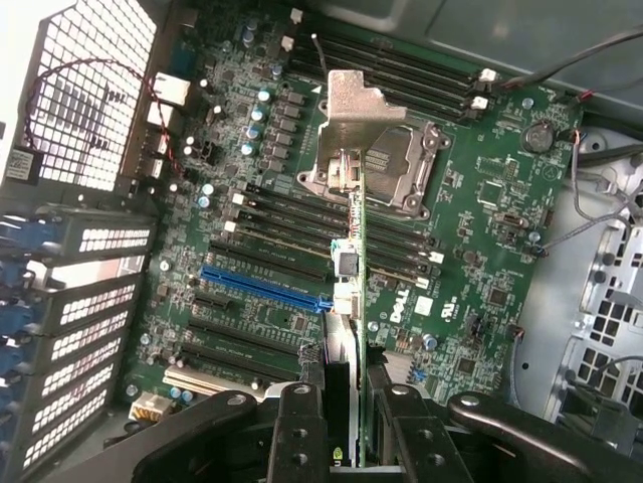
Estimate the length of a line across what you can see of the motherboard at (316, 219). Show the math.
True size ≈ 29.1 cm
Edges: (153, 195), (541, 253)
Apparent size = √((541 − 153)² + (253 − 195)²) = 392 px
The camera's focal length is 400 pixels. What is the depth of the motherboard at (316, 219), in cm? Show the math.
Distance from the camera = focal length × true size ÷ apparent size = 400 × 29.1 ÷ 392 = 29.7 cm
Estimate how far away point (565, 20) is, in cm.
22.5
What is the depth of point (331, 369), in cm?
13.4
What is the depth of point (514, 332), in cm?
29.2
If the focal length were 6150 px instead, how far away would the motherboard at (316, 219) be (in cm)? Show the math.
Distance from the camera = focal length × true size ÷ apparent size = 6150 × 29.1 ÷ 392 = 456.5 cm
